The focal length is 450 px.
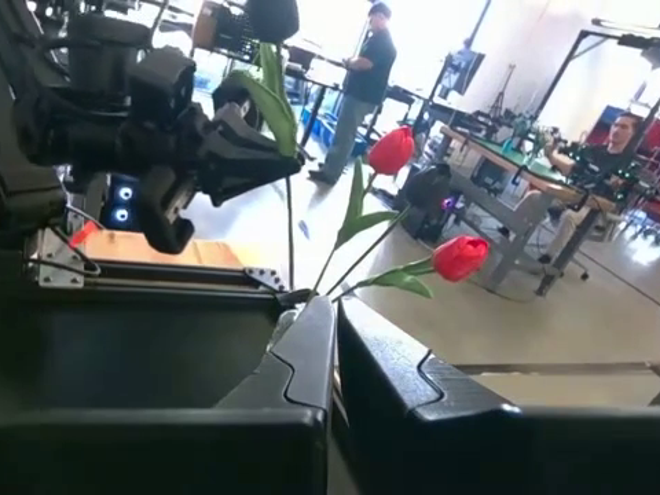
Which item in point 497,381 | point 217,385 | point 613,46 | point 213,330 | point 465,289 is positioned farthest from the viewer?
point 613,46

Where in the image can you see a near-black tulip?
(271,17)

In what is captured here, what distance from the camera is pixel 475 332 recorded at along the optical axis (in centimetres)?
267.5

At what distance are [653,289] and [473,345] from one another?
3061mm

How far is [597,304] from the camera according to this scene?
3749 millimetres

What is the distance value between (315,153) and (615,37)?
2.55 m

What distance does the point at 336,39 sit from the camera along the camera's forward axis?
3.91m

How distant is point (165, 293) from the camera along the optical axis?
601 millimetres

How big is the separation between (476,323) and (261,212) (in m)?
1.56

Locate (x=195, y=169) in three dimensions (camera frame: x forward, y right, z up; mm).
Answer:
(344, -105, 61)

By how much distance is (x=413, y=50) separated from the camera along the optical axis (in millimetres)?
4212

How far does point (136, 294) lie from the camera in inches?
22.91

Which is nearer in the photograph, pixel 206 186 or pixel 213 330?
pixel 206 186

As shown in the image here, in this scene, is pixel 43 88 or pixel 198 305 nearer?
pixel 43 88

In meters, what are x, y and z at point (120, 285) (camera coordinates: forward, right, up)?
(0.581, -0.280, -0.050)

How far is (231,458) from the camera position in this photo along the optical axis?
0.113 ft

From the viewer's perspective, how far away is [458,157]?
3868 mm
